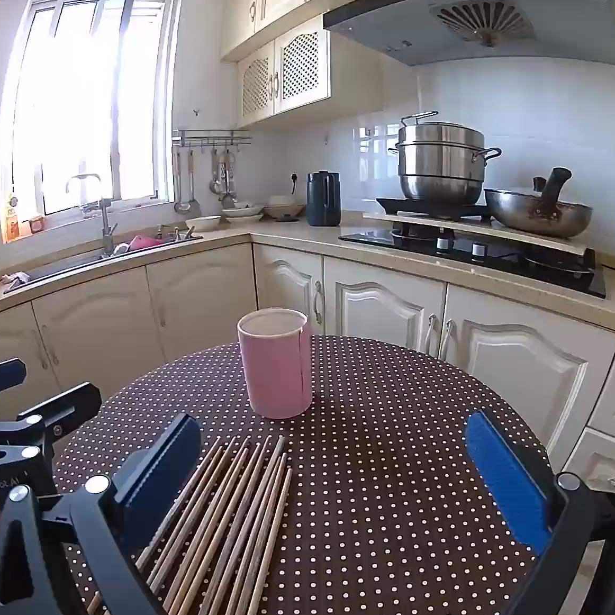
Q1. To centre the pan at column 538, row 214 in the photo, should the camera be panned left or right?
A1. Right

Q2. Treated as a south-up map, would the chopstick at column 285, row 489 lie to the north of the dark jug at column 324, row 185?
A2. Yes

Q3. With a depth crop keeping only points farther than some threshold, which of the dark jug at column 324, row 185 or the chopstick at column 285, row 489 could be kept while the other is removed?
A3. The dark jug

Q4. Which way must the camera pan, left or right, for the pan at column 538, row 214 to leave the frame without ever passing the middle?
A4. Left

